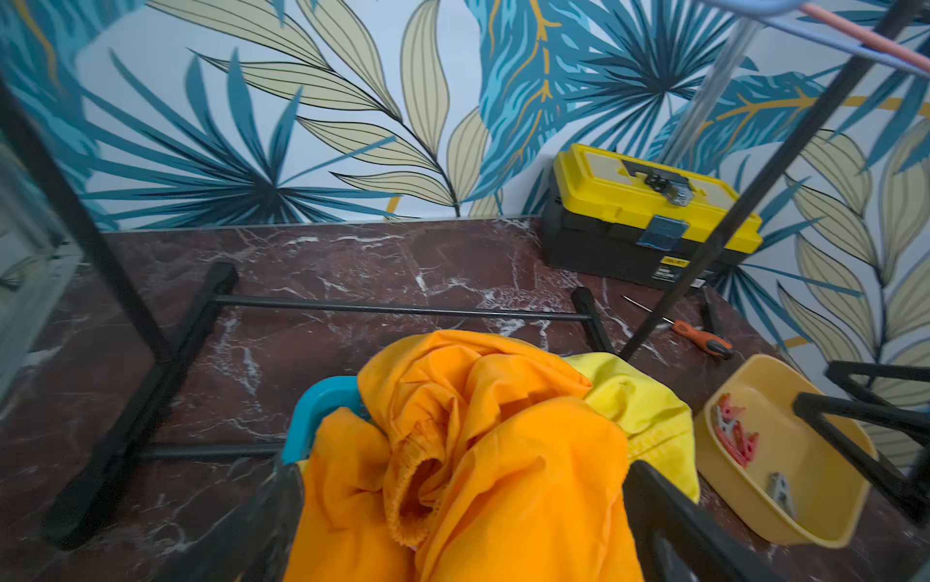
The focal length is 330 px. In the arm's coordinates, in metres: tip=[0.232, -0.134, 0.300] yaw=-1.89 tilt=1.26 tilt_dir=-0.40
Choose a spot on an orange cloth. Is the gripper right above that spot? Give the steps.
Orange cloth: at (482, 492)
Where the gripper would land: (398, 572)
Offset right in the picture ≈ 0.046 m
Offset up in the picture ≈ 0.034 m
Picture right, in the arm's axes = (cos(yaw), sin(yaw)) = (cos(-1.89), sin(-1.89)) = (-0.314, -0.949)
Picture up, in the arm's axes = (-sin(yaw), cos(yaw)) = (0.949, -0.314)
Move = offset right × picture right + offset up × picture up = 0.046 × (-0.314, -0.949) + 0.034 × (0.949, -0.314) = (0.018, -0.054) m
New position = tip + move = (0.232, -0.134) + (0.018, -0.054) = (0.250, -0.188) m
Length of the move = √(0.018² + (-0.054)²) = 0.057 m
Lined up (within 0.02 m)? 0.057 ≥ 0.02, so no
